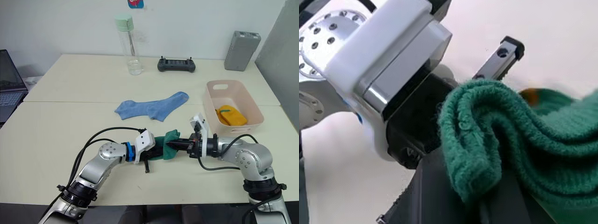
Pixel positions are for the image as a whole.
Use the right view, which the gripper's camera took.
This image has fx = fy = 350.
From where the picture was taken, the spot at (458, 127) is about 75 millimetres away.
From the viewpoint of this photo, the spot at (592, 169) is 82 millimetres away.
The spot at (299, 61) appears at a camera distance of 223 millimetres.
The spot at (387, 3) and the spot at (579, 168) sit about 94 millimetres from each other.
